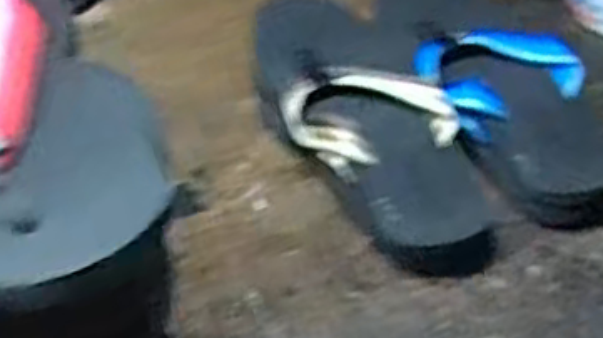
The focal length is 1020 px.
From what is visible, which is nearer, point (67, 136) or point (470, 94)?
point (67, 136)

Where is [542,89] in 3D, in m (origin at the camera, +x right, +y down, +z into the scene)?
(0.166, -0.055, 0.703)

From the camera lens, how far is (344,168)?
0.663 meters

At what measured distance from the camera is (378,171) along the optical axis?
0.657m

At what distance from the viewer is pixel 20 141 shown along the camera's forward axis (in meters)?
0.401

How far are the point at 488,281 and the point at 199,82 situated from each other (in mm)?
264

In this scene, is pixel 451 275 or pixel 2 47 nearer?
pixel 2 47

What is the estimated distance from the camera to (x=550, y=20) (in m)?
0.859

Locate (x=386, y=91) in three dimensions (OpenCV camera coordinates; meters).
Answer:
(0.057, -0.052, 0.687)

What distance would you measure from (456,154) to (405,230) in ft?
0.234

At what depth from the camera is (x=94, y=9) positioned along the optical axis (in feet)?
2.698

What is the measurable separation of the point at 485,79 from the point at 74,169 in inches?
15.14

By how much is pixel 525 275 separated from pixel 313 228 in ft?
0.460

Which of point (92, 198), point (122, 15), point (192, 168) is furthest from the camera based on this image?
point (122, 15)

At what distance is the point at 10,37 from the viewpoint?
0.428 m

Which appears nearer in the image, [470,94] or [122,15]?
[470,94]

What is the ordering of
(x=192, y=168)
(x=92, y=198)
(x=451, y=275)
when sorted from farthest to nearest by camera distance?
(x=192, y=168)
(x=451, y=275)
(x=92, y=198)

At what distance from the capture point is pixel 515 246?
2.166 ft

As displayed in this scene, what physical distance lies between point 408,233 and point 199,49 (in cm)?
23.9

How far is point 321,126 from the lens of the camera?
679 mm

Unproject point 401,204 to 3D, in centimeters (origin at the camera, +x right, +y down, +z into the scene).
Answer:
(6.4, 2.3, 65.3)

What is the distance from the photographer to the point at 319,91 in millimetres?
690

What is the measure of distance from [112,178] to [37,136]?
33 mm
